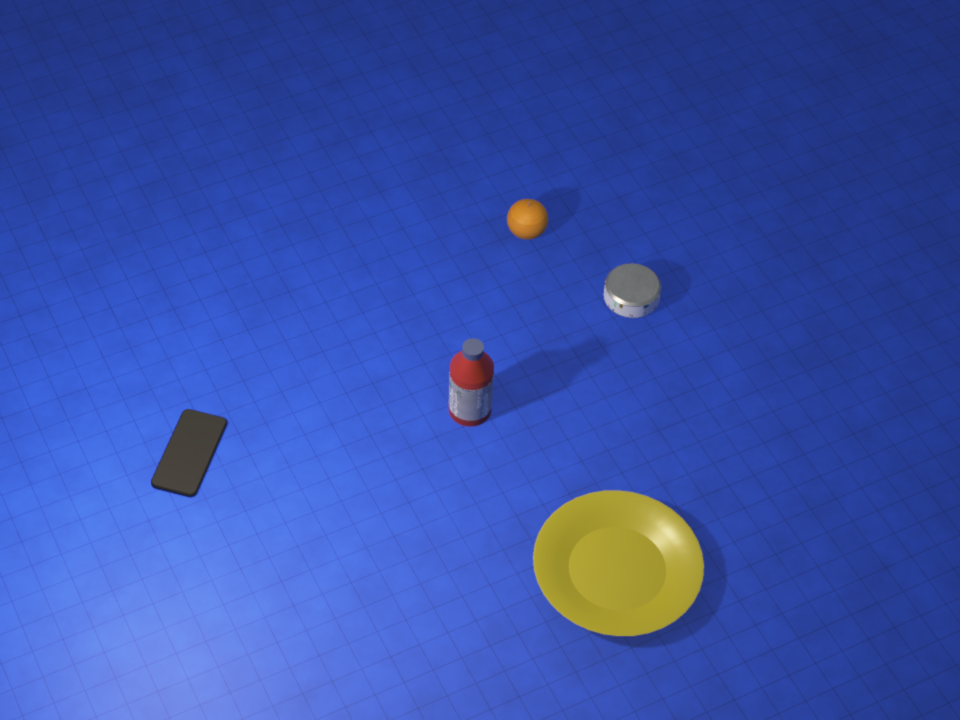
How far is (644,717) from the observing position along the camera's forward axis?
8.570 feet

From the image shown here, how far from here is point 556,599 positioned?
106.13 inches

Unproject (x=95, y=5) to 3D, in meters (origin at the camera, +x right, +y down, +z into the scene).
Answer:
(-0.653, -0.602, 3.400)

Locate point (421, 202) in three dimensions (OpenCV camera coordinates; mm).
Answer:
(-92, -248, 3150)

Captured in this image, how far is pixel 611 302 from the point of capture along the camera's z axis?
301.2cm

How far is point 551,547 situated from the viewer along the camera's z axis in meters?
2.75

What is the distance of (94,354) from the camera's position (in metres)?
2.94

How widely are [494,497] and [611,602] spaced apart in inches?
9.12

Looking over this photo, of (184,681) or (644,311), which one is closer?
(184,681)

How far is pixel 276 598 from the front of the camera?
8.868 ft

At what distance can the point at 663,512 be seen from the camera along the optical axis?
2786 millimetres

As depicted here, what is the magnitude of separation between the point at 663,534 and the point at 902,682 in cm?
37.7

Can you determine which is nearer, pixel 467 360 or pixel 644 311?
pixel 467 360

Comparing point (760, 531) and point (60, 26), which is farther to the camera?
point (60, 26)

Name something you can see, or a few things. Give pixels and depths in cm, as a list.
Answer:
- bottle (471, 384): 280.8 cm
- phone (189, 453): 283.3 cm

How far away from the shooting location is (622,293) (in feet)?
9.86

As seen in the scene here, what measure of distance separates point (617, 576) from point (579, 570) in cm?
5.2

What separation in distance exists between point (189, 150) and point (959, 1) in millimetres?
1357
